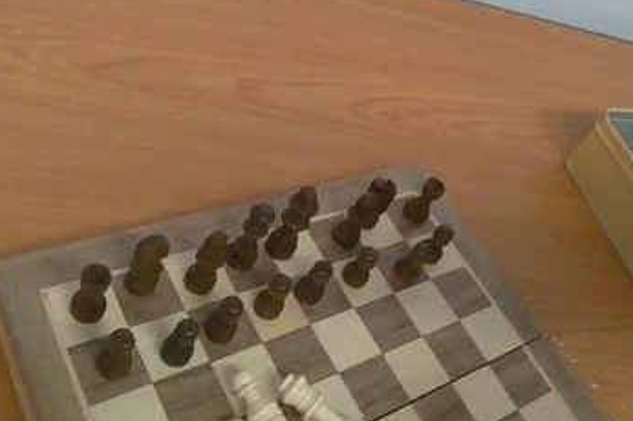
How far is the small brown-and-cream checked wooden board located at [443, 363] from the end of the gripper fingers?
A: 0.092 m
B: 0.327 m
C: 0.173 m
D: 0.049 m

B

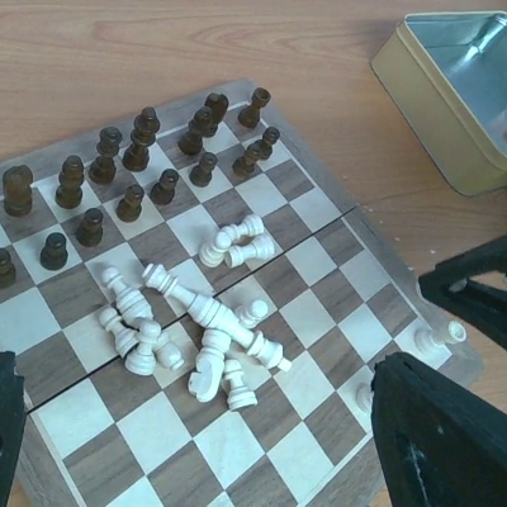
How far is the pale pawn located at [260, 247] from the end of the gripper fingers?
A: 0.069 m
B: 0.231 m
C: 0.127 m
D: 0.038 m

B

